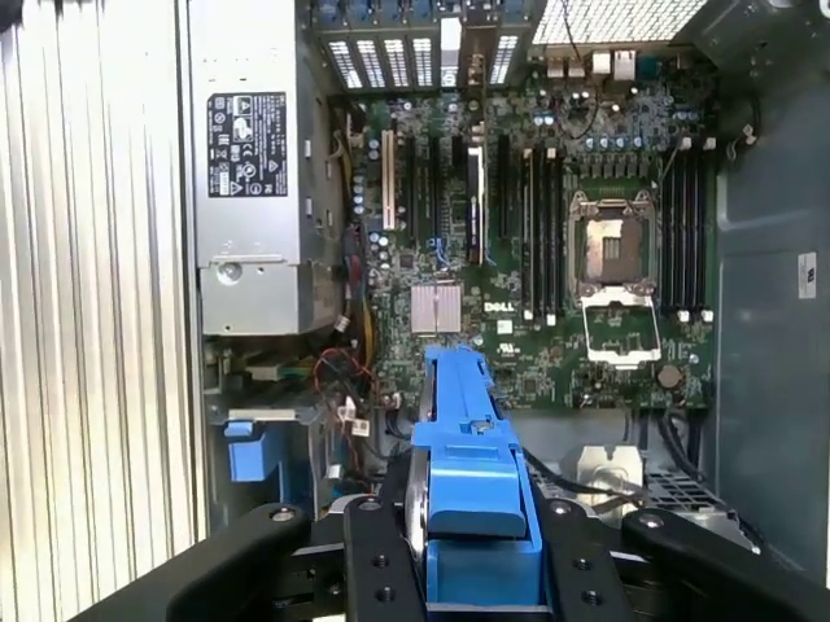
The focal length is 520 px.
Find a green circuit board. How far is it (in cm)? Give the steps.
Pixel: (542, 369)
Opposite edges: (528, 86), (546, 408)
Size in pixels = √((546 - 528)² + (408 - 86)²) = 323 px
Real size ≈ 28.9 cm
Distance = focal length · real size / size in pixels = 520 · 28.9 / 323 = 46.5 cm
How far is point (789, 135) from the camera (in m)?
0.36
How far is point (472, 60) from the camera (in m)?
0.40
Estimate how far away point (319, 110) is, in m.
0.37
